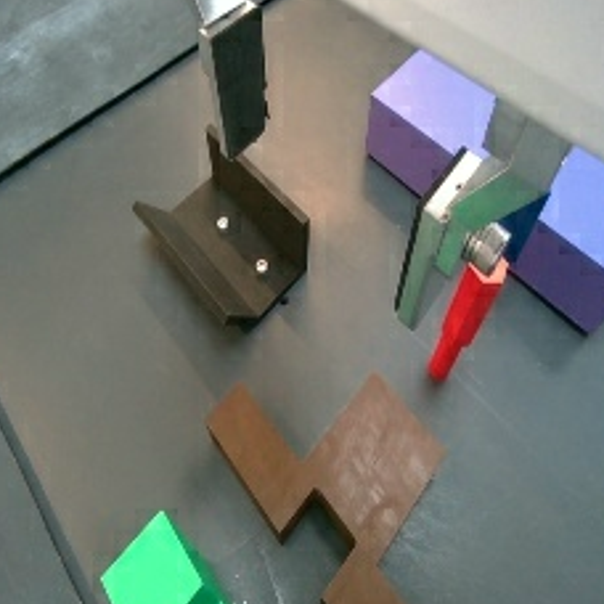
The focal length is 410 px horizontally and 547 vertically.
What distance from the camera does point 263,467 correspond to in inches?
10.11

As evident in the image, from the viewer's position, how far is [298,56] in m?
0.488

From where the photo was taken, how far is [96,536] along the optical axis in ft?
0.878

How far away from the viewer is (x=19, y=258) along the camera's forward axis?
36.3cm

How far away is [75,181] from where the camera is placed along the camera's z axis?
15.87 inches

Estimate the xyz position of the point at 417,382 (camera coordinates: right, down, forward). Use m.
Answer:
(0.087, 0.046, 0.313)

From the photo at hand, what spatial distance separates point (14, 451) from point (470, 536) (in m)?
0.317

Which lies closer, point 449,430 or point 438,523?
point 438,523

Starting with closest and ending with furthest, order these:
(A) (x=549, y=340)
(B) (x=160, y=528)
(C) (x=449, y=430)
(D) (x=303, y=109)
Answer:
(B) (x=160, y=528) → (C) (x=449, y=430) → (A) (x=549, y=340) → (D) (x=303, y=109)

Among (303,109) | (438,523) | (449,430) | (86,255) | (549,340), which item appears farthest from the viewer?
(303,109)

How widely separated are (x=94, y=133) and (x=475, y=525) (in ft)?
1.459

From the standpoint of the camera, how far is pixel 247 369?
0.318 meters

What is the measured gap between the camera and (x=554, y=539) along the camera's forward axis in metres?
0.267

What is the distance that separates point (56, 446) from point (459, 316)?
28.6 centimetres

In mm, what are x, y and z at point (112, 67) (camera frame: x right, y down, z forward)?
(-208, -193, 445)

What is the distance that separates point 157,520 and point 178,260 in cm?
17.2

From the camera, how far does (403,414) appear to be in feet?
0.891

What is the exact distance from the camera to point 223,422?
269mm

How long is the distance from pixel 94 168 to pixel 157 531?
328mm

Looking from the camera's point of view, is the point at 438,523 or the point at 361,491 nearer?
the point at 361,491

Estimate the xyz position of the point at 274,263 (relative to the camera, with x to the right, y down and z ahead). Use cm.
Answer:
(-2.4, -2.4, 35.1)

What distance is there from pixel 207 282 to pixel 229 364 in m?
0.050

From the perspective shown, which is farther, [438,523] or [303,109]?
[303,109]
